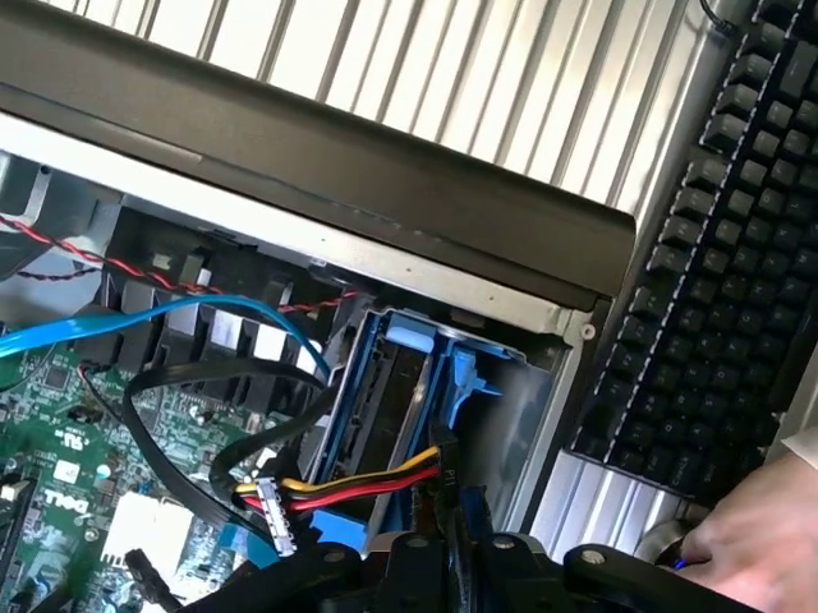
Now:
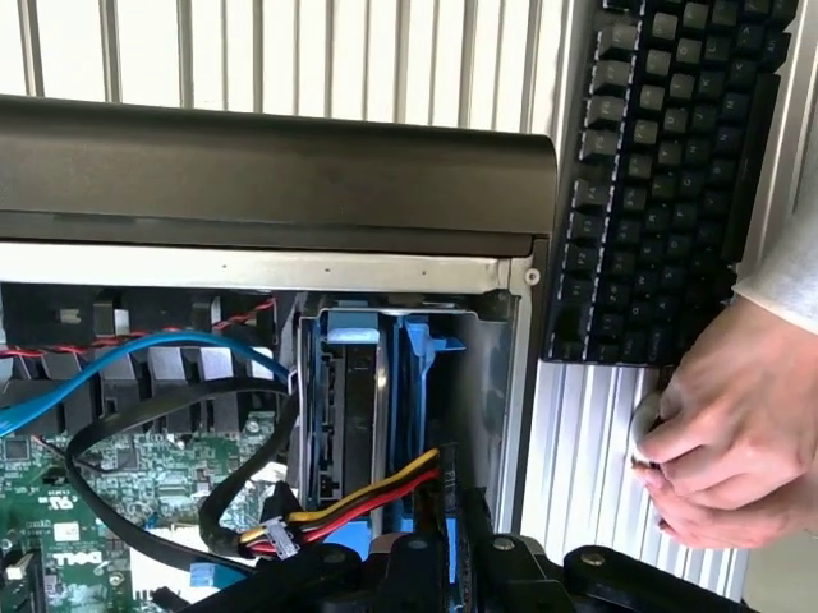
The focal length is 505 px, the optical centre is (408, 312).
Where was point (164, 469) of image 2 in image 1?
[175, 440]
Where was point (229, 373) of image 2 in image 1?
[276, 357]
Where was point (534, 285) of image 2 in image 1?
[588, 340]
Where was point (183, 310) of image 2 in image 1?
[258, 285]
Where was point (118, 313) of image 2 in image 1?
[203, 272]
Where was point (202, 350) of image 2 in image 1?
[261, 327]
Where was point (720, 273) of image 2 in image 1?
[761, 418]
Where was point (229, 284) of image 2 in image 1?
[321, 256]
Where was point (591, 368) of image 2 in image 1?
[609, 474]
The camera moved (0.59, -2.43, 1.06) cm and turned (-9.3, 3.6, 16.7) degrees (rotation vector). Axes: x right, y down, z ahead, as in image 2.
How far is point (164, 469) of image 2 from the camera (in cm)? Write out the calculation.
Same point in image 1: (175, 440)
Lens distortion: small
Without the rotation = (175, 440) rotated by (9.3, -3.6, -16.7) degrees = (181, 424)
Disparity in y = 424 - 469 = -45 px
Pixels from centre = 424 - 312 = 112 px
Depth = (focal length * move down - pixels from centre * move ahead) / disparity = (505 * (-2.43) - 112 * 1.06) / (-45) = (-1227.15 - 118.72) / (-45) = -1345.87 / (-45) = 29.9 cm
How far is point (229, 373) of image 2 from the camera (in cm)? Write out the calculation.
Same point in image 1: (276, 357)
Lens distortion: small
Without the rotation = (276, 357) rotated by (9.3, -3.6, -16.7) degrees = (250, 317)
Disparity in y = 317 - 373 = -56 px
Pixels from centre = 317 - 312 = 5 px
Depth = (focal length * move down - pixels from centre * move ahead) / disparity = (505 * (-2.43) - 5 * 1.06) / (-56) = (-1227.15 - 5.3) / (-56) = -1232.45 / (-56) = 22.0 cm
